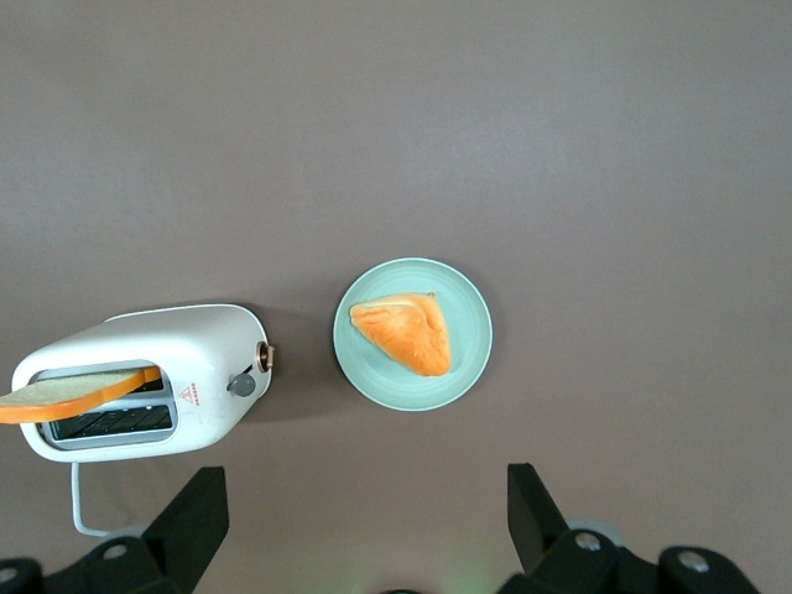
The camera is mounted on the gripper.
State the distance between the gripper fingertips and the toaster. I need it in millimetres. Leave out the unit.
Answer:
374
